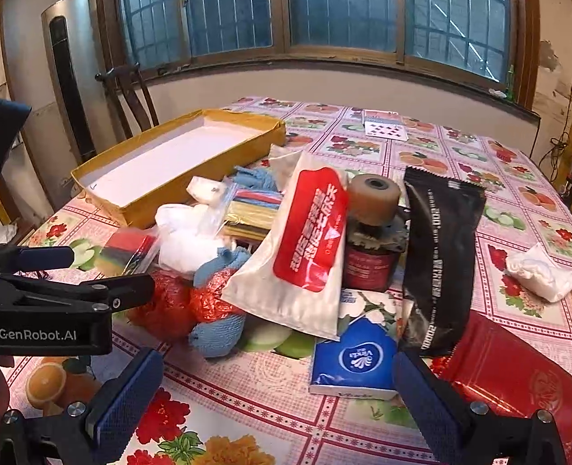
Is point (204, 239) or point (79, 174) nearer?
point (204, 239)

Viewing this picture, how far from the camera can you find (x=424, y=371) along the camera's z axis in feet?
0.260

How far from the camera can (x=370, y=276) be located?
0.638ft

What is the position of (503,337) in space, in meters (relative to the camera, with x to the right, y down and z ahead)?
(0.165, 0.071, 0.148)

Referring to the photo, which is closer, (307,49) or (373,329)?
(373,329)

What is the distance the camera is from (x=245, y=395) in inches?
5.86

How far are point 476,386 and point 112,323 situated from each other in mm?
278

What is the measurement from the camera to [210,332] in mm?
156

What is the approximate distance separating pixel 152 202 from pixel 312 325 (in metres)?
0.232

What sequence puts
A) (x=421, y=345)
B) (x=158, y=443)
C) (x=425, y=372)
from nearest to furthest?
(x=425, y=372) → (x=158, y=443) → (x=421, y=345)

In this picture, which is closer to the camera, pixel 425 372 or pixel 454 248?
pixel 425 372

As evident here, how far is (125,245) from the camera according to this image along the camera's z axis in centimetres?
21.3

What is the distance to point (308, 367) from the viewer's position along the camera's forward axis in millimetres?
165

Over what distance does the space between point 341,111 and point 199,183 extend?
533 millimetres

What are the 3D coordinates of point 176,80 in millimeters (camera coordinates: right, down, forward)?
(-678, -998, 1478)

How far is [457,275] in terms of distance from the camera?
147 millimetres

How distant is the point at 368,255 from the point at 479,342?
4.26 inches

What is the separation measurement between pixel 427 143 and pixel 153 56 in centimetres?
205.6

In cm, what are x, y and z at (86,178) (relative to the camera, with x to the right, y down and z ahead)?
(-34.3, -10.7, 38.4)

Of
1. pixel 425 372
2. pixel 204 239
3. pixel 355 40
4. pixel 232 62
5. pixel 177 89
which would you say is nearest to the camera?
pixel 425 372

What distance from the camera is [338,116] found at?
0.622m

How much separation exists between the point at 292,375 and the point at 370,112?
0.601 meters

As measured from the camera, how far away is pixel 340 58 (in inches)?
47.23
